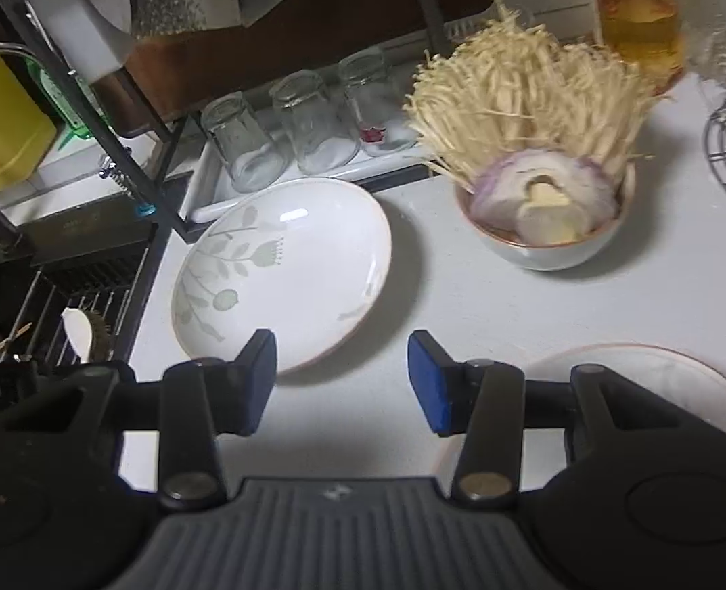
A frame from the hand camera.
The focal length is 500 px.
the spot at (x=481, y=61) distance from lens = 28.9 cm
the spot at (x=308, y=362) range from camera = 31.8 cm
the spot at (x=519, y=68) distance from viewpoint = 28.2 cm
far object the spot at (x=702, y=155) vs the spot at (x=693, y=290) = the spot at (x=702, y=155)
